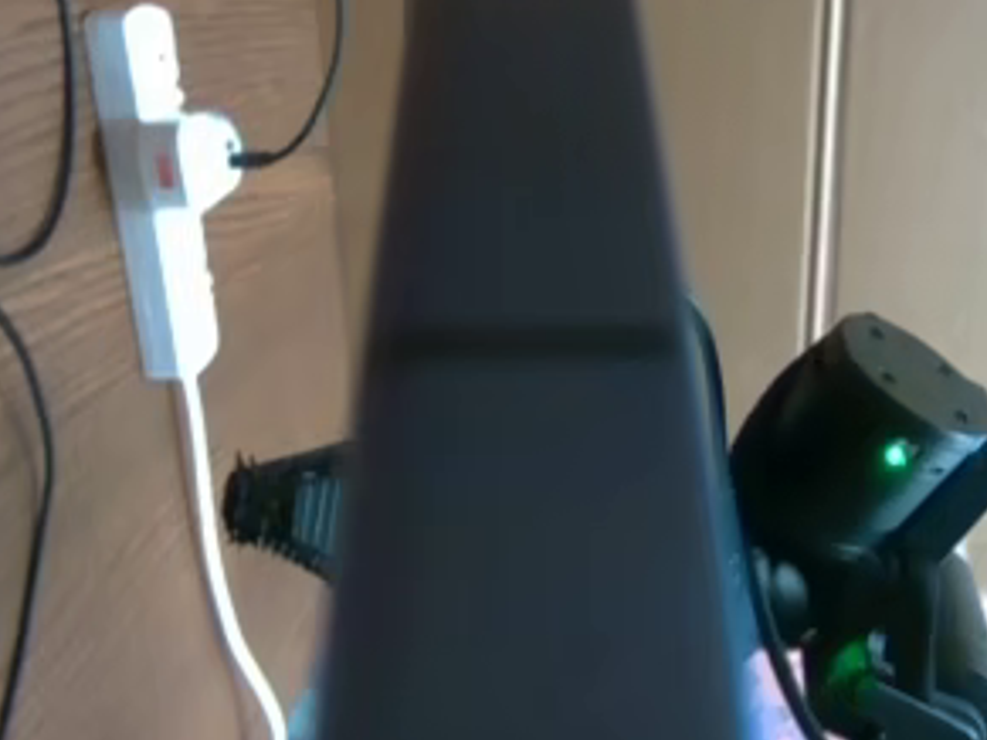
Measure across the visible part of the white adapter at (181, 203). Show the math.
Real size ≈ 20.5 cm
Opposite edges: (147, 4), (209, 362)
Apparent size = √((209 - 147)² + (362 - 4)²) = 363 px
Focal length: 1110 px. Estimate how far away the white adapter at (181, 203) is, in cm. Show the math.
Depth = focal length · real size / apparent size = 1110 · 20.5 / 363 = 62.7 cm
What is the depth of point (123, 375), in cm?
61.8
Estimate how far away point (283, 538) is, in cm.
31.6
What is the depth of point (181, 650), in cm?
68.6
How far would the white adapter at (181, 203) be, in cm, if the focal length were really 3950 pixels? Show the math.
Depth = focal length · real size / apparent size = 3950 · 20.5 / 363 = 223.1 cm
